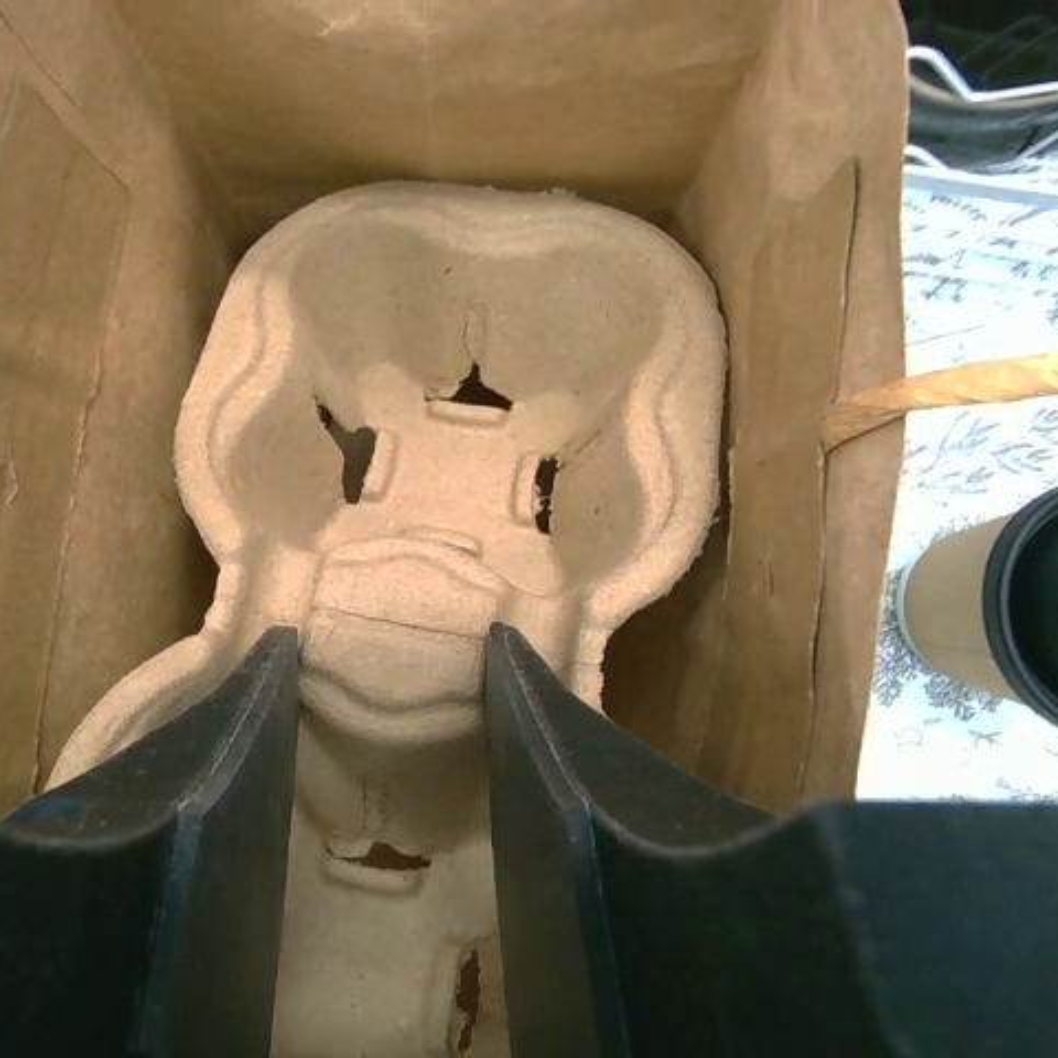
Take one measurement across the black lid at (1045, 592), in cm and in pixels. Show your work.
Physical size ≈ 7.1 cm
Edges: (1045, 494), (1045, 715)
Size in the image = 715 − 494 = 221 px
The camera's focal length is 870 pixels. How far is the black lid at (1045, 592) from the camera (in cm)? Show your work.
Distance from the camera = focal length × physical size / size in the image = 870 × 7.1 / 221 = 28.0 cm
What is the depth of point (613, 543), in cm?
17.0
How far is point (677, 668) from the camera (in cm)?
17.5
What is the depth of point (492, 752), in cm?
12.9
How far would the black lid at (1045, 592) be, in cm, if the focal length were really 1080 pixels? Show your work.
Distance from the camera = focal length × physical size / size in the image = 1080 × 7.1 / 221 = 34.7 cm
